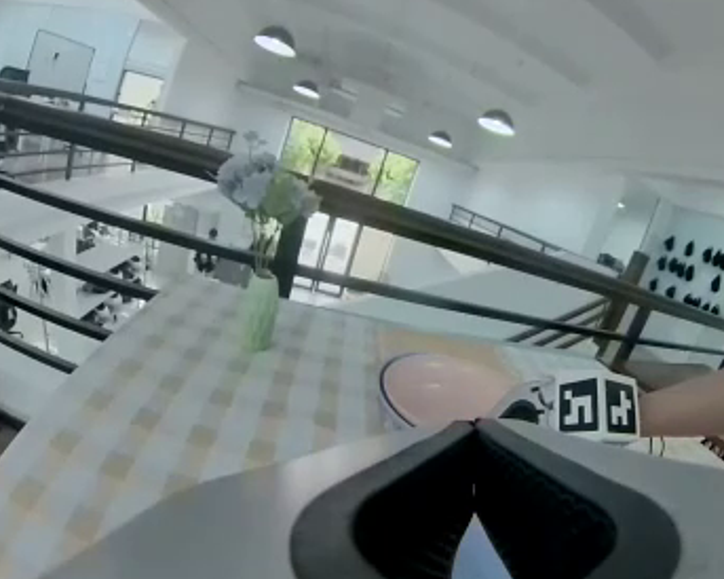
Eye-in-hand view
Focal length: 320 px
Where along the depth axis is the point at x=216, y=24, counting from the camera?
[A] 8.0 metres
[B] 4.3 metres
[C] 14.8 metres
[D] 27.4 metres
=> B
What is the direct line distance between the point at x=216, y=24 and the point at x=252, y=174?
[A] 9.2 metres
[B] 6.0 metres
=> B
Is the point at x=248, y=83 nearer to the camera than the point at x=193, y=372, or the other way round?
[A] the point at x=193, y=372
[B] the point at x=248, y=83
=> A
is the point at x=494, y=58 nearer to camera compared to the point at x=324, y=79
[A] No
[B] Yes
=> B
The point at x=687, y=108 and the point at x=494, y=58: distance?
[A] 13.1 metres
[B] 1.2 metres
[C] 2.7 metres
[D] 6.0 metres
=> C
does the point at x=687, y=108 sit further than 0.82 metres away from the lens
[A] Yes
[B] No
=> A
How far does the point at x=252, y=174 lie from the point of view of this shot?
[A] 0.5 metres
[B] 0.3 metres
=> A
